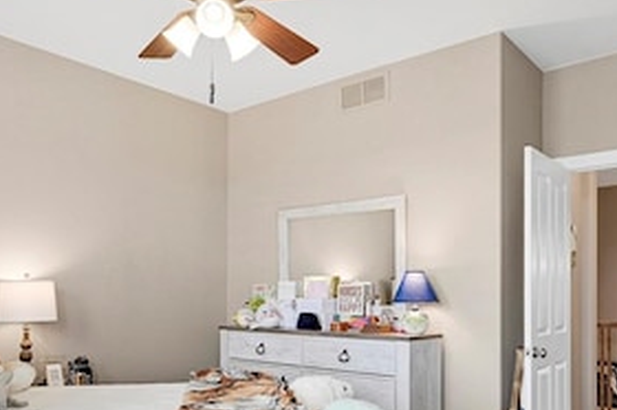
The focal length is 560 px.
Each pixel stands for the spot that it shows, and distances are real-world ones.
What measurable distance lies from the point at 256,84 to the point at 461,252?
1.89 metres

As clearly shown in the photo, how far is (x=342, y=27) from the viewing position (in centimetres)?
335

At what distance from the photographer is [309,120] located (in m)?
4.28

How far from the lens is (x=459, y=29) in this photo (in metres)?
3.38

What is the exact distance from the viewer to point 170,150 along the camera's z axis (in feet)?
14.2

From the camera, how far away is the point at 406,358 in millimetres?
3079

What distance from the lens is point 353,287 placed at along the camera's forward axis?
3.76 m

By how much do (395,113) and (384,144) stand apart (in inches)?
8.0

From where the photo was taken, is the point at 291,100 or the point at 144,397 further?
the point at 291,100

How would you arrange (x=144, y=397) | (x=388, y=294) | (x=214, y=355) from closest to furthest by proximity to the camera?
(x=144, y=397), (x=388, y=294), (x=214, y=355)

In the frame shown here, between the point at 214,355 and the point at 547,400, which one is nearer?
the point at 547,400

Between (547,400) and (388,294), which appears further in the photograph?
(388,294)

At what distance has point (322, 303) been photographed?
3768 mm

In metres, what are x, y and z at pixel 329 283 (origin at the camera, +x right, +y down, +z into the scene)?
(0.14, 0.57, 3.88)

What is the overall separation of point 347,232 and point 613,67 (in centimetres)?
191

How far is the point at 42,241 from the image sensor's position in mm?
3502

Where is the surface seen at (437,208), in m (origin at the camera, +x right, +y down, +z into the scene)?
(0.80, 0.05, 3.55)

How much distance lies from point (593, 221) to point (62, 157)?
4.05 meters

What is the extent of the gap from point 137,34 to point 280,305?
1.93 metres

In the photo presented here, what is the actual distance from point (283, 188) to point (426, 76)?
1.33 meters

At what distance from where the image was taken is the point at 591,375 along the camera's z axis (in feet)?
14.3

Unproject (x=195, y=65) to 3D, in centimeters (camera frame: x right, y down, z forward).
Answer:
(-75, -88, 386)

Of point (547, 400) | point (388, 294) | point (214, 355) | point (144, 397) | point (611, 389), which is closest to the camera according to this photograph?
point (144, 397)
